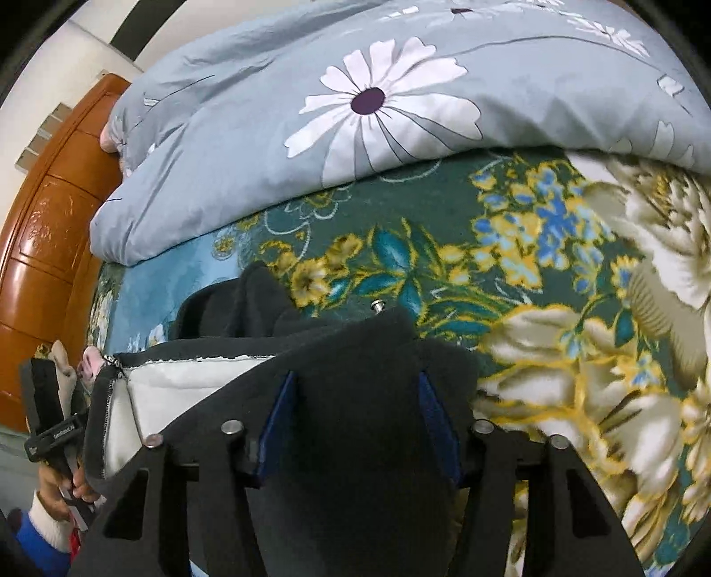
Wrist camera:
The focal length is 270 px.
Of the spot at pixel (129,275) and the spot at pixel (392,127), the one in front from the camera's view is the spot at pixel (392,127).
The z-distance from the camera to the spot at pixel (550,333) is 12.8 cm.
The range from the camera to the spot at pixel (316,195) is 24.5 cm.
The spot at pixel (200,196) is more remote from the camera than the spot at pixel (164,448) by 25.3 cm.
